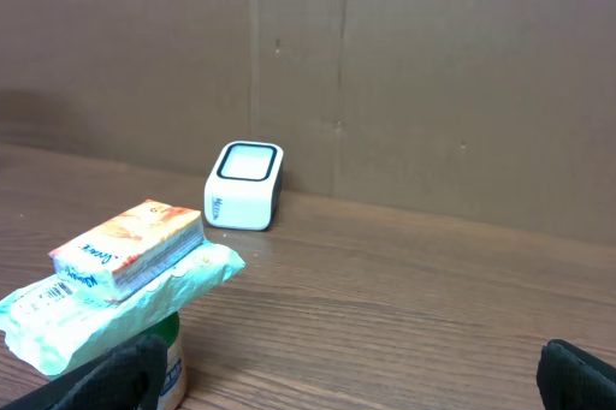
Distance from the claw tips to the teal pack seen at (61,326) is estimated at 19.2 centimeters.
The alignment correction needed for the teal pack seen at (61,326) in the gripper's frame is 15.5 centimeters left and 6.8 centimeters down.
